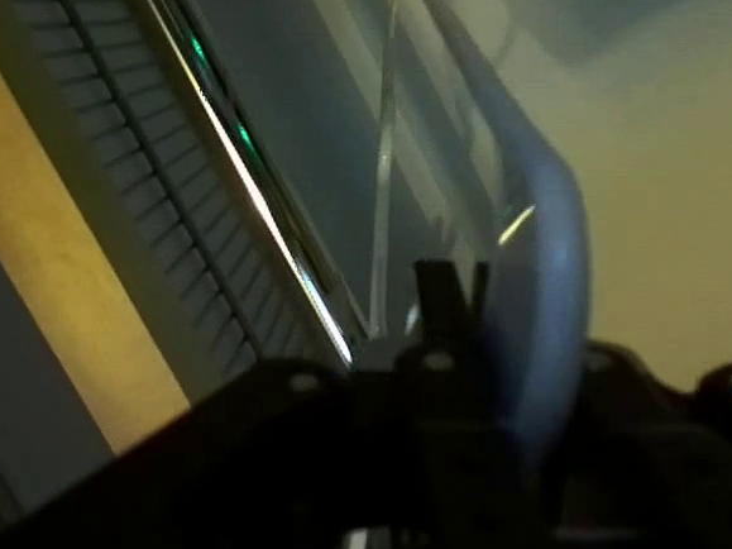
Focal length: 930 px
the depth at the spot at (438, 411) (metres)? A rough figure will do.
approx. 0.11 metres

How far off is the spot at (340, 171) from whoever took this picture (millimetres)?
approx. 665 millimetres

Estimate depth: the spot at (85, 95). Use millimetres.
approx. 473 millimetres

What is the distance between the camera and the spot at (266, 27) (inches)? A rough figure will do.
approx. 25 inches

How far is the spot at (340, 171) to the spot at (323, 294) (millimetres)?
approx. 316 millimetres

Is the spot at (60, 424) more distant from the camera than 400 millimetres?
yes

